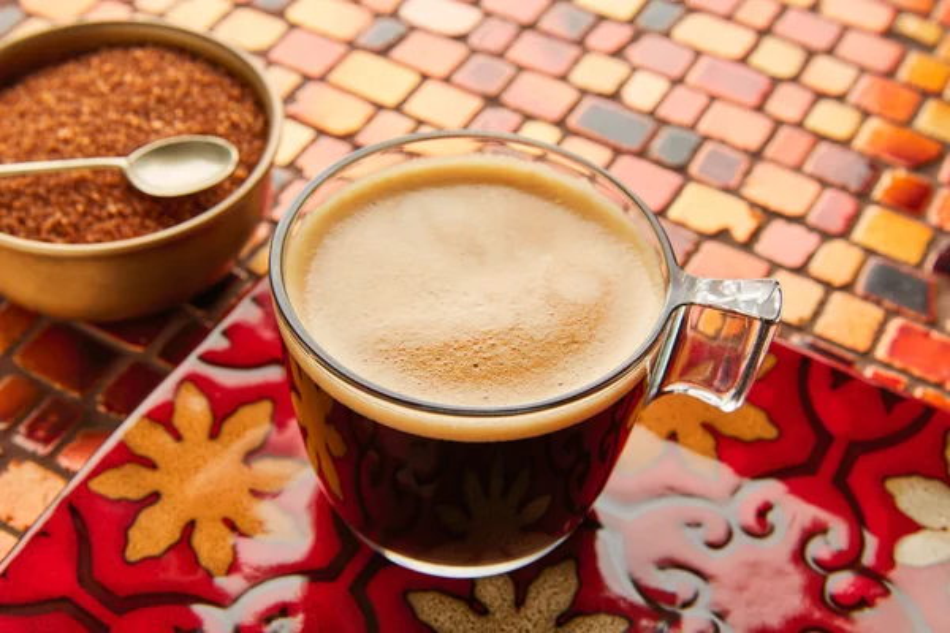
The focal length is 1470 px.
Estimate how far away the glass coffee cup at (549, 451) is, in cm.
30.6
